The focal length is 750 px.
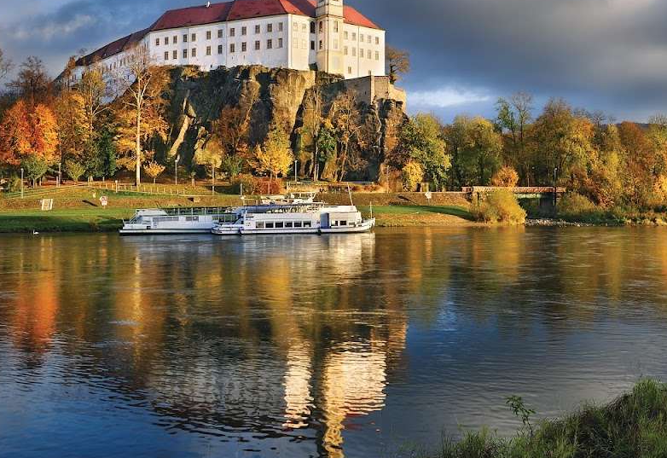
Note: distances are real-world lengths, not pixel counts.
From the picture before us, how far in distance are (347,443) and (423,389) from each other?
394 cm

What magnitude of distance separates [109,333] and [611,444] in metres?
16.7

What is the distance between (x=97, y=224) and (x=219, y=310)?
53656mm

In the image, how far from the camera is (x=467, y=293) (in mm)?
31811

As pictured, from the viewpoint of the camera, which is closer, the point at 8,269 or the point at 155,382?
the point at 155,382

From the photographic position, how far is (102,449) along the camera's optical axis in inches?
520

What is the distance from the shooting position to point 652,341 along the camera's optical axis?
69.8ft

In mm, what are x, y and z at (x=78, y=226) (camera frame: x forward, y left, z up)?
(76755, 25542, 286)

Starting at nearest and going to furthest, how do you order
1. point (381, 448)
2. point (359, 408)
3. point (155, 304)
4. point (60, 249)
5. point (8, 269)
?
point (381, 448) < point (359, 408) < point (155, 304) < point (8, 269) < point (60, 249)

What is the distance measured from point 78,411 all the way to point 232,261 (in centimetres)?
3255

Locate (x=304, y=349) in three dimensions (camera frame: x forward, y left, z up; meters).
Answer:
(20.95, 0.80, -3.34)

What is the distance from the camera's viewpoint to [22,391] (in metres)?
17.0

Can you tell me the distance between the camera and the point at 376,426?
1398 centimetres

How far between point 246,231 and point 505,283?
4320cm

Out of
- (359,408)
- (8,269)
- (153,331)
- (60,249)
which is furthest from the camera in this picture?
(60,249)

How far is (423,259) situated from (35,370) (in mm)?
31569

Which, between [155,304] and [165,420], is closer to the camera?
[165,420]

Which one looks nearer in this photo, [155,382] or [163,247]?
[155,382]

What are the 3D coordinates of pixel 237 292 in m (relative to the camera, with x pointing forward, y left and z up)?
(33.09, 4.17, -2.79)

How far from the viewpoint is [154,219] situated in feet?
250

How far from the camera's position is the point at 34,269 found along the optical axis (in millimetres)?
42045

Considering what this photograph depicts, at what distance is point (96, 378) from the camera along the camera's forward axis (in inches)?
713

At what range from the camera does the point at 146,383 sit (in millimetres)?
17582
